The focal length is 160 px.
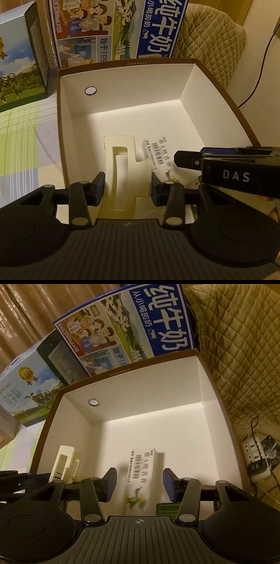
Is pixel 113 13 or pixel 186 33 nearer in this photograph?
pixel 113 13

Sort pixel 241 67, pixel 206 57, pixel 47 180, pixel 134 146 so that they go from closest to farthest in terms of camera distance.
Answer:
pixel 134 146
pixel 47 180
pixel 206 57
pixel 241 67

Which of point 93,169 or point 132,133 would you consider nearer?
point 93,169

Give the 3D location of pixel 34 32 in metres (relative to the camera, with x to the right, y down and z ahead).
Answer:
(-0.190, -0.199, 0.197)

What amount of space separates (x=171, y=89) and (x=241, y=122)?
16.1 centimetres

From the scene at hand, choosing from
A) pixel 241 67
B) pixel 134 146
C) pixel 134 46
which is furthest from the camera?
pixel 241 67

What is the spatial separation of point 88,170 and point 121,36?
27.6cm

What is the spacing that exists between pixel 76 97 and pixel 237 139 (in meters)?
0.274

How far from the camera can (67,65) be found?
32.1 cm

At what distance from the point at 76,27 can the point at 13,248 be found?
1.136 ft

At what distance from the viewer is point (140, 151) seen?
0.923ft

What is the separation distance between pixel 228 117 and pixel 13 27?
380 millimetres

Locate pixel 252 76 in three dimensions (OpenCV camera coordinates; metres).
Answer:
(0.490, -0.263, 0.524)

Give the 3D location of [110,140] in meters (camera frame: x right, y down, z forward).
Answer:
(-0.028, 0.000, 0.156)

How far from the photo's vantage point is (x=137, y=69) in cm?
24.2

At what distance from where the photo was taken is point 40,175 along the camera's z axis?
0.754ft

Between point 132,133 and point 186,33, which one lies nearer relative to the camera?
point 132,133

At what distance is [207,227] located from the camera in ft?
0.180

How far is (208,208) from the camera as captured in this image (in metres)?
0.070

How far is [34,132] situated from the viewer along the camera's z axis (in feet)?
0.868

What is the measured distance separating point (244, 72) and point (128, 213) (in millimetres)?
731

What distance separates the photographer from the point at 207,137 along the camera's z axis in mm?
296

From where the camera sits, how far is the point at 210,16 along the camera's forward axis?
1.138ft
